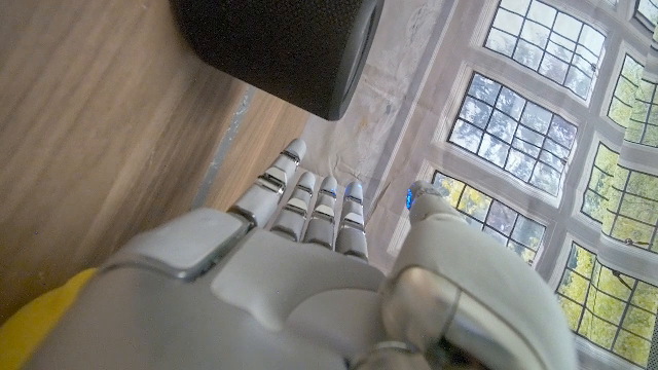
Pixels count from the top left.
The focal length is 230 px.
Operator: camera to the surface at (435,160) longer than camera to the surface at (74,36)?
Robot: yes
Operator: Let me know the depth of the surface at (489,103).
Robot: About 498 millimetres from the camera.
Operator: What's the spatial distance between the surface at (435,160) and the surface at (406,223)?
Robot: Straight line: 138 millimetres.
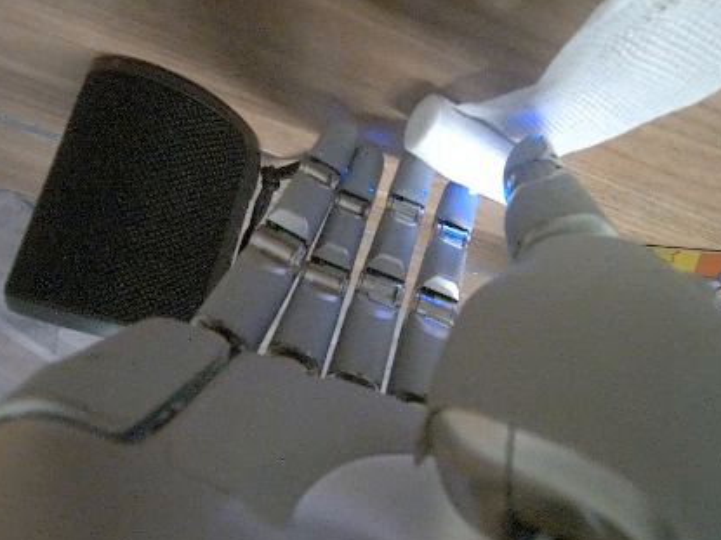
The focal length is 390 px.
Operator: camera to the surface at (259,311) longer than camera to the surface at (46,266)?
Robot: no
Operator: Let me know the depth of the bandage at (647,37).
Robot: About 91 millimetres from the camera.
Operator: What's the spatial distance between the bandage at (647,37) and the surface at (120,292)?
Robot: Straight line: 174 millimetres.
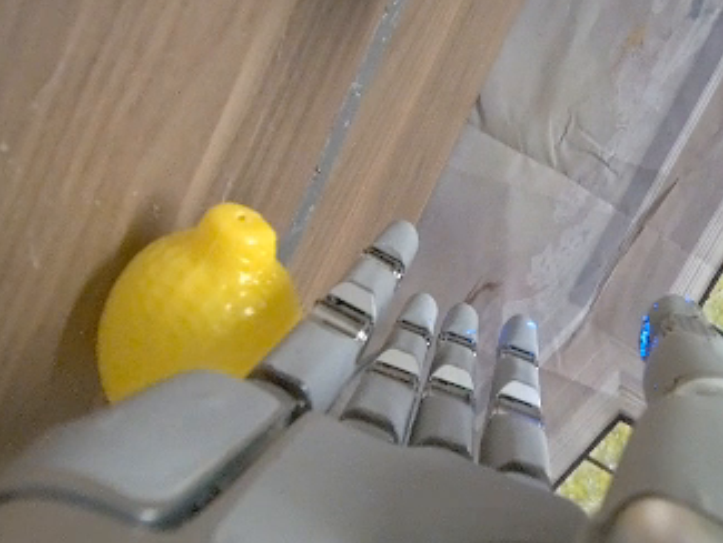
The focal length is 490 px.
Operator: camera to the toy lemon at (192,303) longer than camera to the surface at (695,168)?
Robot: no
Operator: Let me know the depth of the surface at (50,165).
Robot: About 143 millimetres from the camera.
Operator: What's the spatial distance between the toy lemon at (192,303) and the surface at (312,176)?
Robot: Straight line: 119 millimetres.
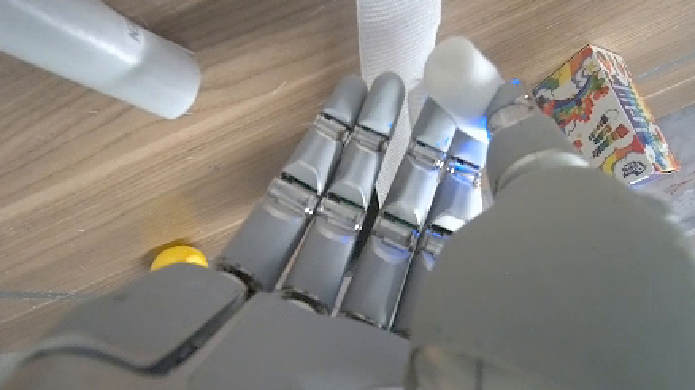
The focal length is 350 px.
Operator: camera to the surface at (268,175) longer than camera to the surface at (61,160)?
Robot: yes
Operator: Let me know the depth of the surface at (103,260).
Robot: About 388 millimetres from the camera.
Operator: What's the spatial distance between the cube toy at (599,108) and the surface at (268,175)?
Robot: Straight line: 313 millimetres.
